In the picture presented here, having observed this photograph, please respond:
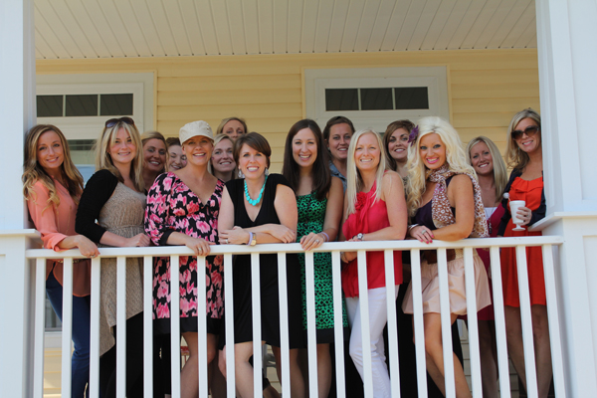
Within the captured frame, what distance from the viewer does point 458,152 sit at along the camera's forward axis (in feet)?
10.00

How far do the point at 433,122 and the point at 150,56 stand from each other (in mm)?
3416

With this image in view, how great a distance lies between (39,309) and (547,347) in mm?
2804

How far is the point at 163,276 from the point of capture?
3100 millimetres

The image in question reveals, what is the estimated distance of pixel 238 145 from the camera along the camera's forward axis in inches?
123

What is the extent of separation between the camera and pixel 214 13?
4797 millimetres

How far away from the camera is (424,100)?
5559mm

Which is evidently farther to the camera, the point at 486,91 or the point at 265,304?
the point at 486,91

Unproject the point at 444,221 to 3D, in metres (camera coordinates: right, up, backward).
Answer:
(0.77, -0.12, -2.95)

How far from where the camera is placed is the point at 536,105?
557cm

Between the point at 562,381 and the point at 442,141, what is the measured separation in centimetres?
137

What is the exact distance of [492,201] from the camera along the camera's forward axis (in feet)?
12.8

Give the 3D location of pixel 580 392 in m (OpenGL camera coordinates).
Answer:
(1.41, -0.96, -2.79)

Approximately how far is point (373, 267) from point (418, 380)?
24.7 inches

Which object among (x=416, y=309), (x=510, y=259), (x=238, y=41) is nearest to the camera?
(x=416, y=309)

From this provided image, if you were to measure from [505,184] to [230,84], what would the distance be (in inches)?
113

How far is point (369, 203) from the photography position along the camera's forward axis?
10.3 feet

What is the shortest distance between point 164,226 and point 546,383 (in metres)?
2.31

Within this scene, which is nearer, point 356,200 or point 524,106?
point 356,200

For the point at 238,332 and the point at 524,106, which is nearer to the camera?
the point at 238,332

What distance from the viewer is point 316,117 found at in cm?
549

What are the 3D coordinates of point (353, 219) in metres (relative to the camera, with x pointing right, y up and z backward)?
(0.31, -0.12, -3.15)

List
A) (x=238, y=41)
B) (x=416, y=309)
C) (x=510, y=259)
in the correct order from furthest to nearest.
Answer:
(x=238, y=41) → (x=510, y=259) → (x=416, y=309)
